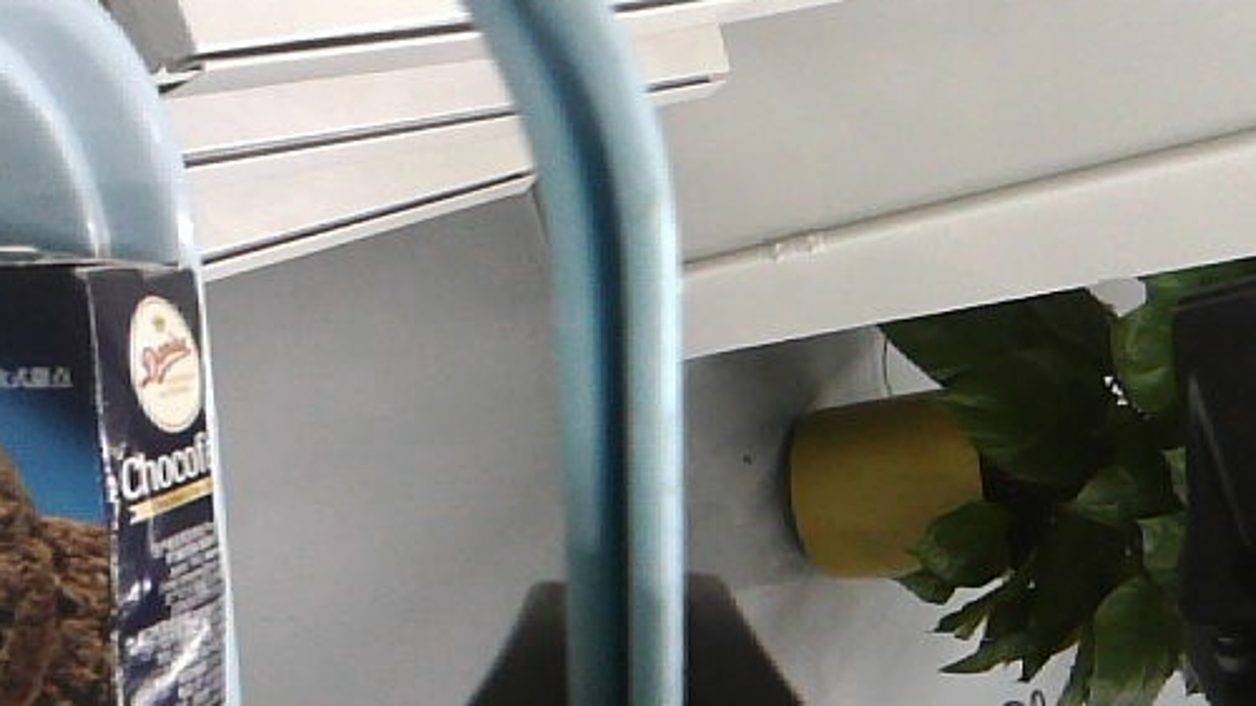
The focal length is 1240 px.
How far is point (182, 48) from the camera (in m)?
0.343
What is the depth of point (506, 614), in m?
1.356
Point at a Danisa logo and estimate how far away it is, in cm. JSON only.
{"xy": [167, 368], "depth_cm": 22.1}
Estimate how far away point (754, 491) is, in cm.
170.5
